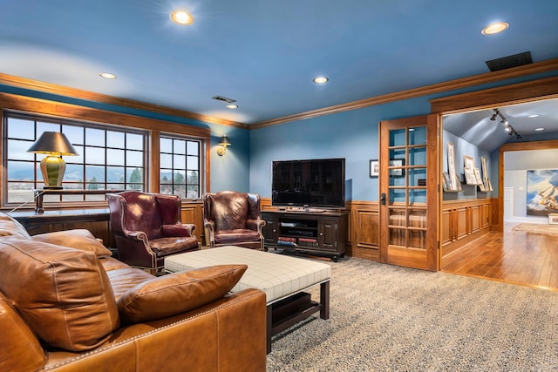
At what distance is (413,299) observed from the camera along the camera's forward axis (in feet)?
9.54

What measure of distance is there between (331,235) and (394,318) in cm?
208

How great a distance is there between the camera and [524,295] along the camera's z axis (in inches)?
119

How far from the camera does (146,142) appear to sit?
5066 mm

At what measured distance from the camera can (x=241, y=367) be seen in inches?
50.8

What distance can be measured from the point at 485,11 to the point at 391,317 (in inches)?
98.3

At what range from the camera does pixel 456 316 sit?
253 centimetres

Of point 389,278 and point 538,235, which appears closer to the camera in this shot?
point 389,278

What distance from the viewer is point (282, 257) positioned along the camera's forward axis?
8.76 feet

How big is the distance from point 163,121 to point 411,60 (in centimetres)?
380

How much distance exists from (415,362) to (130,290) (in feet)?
5.64

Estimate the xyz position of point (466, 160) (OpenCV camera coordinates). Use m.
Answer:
(3.87, -0.52, 6.34)

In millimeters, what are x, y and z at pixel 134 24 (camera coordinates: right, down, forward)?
(-1194, -1335, 2537)

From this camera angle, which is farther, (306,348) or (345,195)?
(345,195)

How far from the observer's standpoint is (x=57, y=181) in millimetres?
3490

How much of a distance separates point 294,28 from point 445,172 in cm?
396

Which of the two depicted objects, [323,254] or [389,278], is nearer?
[389,278]

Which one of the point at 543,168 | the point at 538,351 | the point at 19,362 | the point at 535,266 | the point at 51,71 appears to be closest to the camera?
the point at 19,362

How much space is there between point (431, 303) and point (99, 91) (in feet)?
15.7

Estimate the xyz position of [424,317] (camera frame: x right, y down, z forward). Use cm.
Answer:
(119, 108, 251)

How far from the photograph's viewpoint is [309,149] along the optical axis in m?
5.45

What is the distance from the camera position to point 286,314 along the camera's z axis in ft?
7.41

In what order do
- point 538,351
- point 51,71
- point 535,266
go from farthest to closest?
point 535,266, point 51,71, point 538,351
